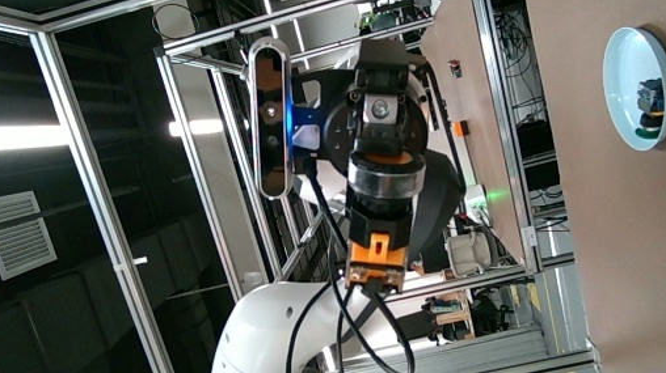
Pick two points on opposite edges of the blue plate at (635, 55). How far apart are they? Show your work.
True size ≈ 17.5 cm
Opposite edges: (639, 29), (639, 149)
Apparent size = 149 - 29 = 120 px
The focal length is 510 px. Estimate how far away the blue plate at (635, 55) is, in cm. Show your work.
Depth = focal length * true size / apparent size = 510 * 17.5 / 120 = 74.4 cm
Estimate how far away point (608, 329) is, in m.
1.17
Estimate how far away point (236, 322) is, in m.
0.54
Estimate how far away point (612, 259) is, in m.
1.05
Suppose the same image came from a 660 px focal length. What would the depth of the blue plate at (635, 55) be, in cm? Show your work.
Depth = focal length * true size / apparent size = 660 * 17.5 / 120 = 96.2 cm
